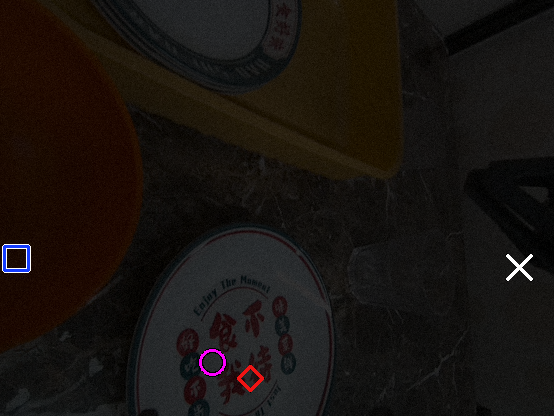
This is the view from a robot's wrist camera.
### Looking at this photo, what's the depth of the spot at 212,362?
~24.1 centimeters

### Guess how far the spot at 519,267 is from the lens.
~65.6 centimeters

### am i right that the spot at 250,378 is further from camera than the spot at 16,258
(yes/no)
yes

